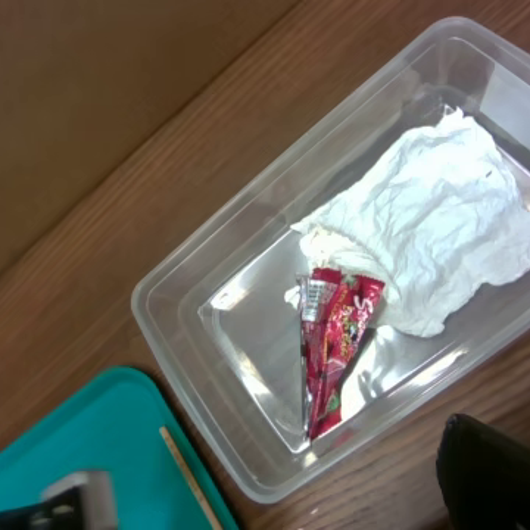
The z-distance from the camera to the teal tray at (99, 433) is 48.3 centimetres.
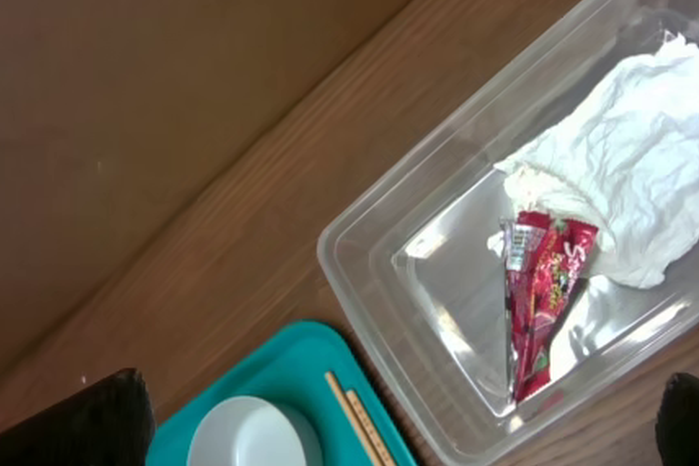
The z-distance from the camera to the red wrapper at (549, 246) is 36.4 centimetres.
